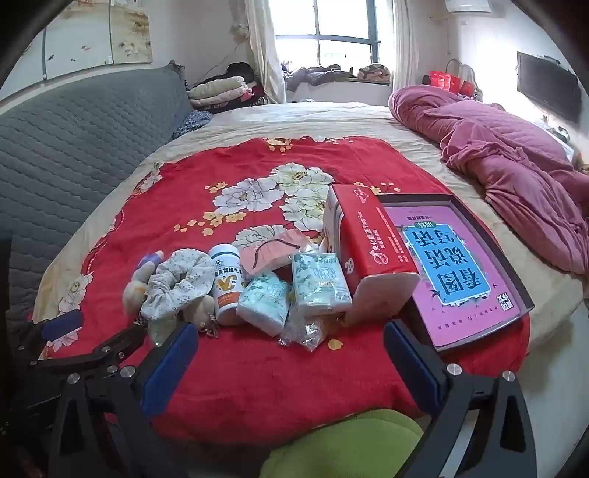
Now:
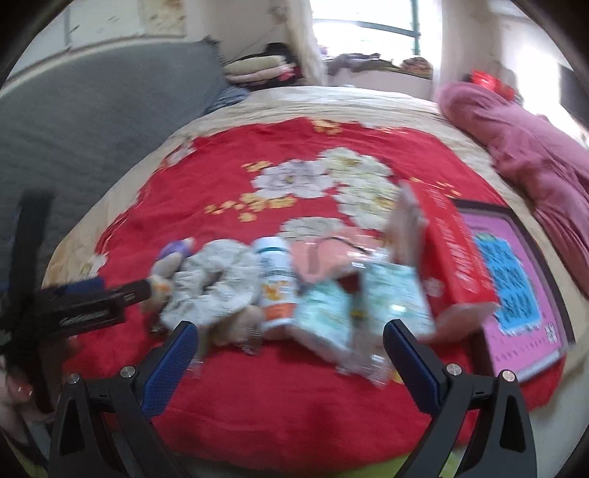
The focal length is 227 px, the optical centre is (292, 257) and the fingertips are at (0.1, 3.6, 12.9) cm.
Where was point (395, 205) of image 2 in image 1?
[326, 206]
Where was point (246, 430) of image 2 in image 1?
[211, 400]
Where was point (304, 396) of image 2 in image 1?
[255, 366]
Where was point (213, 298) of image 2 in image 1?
[178, 291]
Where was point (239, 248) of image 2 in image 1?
[198, 254]
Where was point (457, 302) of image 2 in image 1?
[368, 274]
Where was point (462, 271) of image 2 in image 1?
[376, 250]
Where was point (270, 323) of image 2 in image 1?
[222, 308]
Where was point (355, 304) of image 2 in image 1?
[290, 288]
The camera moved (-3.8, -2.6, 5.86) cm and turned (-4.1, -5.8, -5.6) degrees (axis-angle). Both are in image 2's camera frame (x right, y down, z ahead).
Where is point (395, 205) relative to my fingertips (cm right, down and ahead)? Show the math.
Match in image 1: (326, 206)
Lens distortion: too large to triangulate
Estimated depth ≈ 26.4 cm
Right of the camera ≈ 13.3 cm
Down from the camera ≈ -6.6 cm
Offset = (right, down, depth) − fingertips = (13.3, -6.6, 26.4) − (0.1, 3.6, 12.9) = (13.2, -10.2, 13.5) cm
If I closed now, would that point be between the fingertips? no
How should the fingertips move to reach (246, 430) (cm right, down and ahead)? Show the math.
Match in image 1: (211, 400)
Lens distortion: too large to triangulate
Estimated depth ≈ 15.6 cm
Right of the camera ≈ -4.1 cm
Down from the camera ≈ 15.6 cm
Offset = (right, down, depth) − fingertips = (-4.1, 15.6, 15.6) − (0.1, 3.6, 12.9) = (-4.2, 12.0, 2.7) cm
If I closed now, would that point be between the fingertips? no
